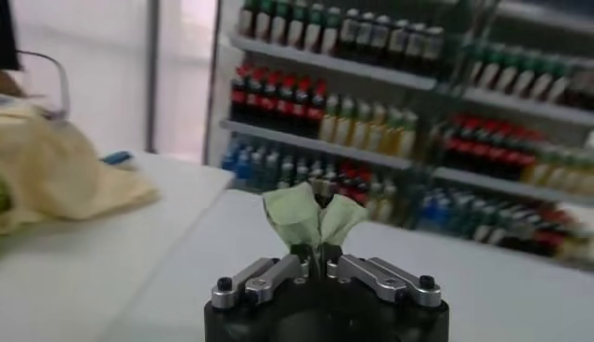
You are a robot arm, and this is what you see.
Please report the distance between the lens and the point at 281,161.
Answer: 154.6 cm, roughly.
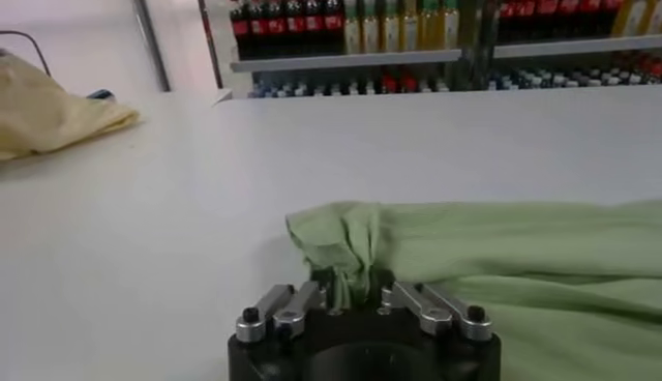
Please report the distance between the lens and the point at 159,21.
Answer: 193.8 cm, roughly.
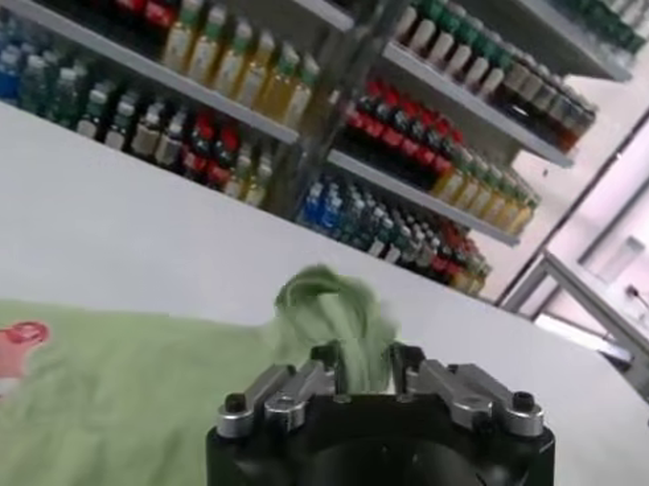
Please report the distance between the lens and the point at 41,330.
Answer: 29.2 cm, roughly.
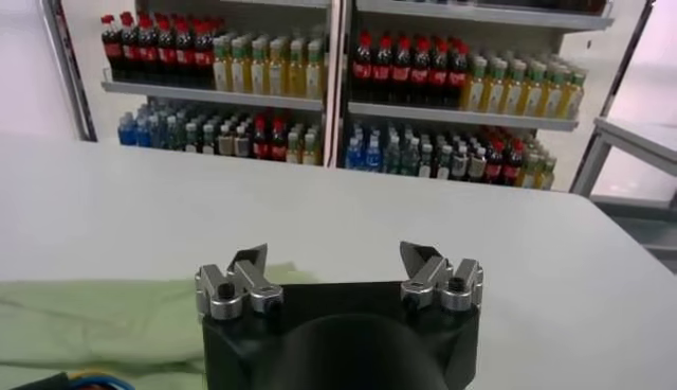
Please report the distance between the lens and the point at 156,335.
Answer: 28.8 cm, roughly.
